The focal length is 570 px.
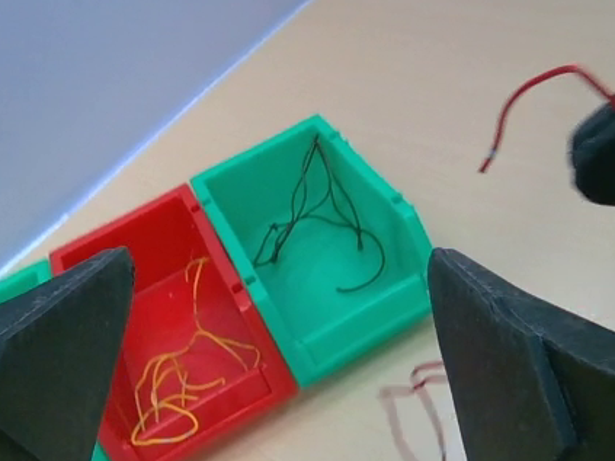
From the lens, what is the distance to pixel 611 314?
37.8cm

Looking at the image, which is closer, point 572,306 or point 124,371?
point 572,306

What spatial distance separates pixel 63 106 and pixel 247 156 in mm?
226

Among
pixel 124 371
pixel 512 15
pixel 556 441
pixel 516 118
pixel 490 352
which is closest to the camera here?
pixel 556 441

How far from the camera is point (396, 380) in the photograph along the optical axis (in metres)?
0.387

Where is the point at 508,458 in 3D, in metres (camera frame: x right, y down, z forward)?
(0.034, 0.039, 0.099)

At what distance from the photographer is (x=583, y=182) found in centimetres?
11.4

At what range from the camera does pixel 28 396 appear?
0.313ft

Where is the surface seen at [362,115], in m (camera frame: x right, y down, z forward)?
(0.056, -0.117, 0.573)

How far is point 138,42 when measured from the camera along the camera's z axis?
23.17 inches

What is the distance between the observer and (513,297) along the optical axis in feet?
0.348

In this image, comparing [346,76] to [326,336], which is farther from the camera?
[346,76]

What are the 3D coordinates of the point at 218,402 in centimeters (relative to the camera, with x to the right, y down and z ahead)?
(-5.6, 10.7, 36.2)

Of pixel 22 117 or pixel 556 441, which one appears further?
pixel 22 117

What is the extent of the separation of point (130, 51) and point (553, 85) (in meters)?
0.426

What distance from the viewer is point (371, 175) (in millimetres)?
405

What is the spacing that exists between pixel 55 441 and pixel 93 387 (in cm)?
1.9

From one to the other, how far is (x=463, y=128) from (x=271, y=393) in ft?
0.999

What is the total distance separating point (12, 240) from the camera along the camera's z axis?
560 mm

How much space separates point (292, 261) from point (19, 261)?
0.289 m

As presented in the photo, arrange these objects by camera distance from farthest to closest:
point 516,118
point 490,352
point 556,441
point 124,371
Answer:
point 516,118
point 124,371
point 490,352
point 556,441

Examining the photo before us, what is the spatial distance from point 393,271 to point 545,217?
0.126 meters

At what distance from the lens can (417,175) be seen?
50.1cm
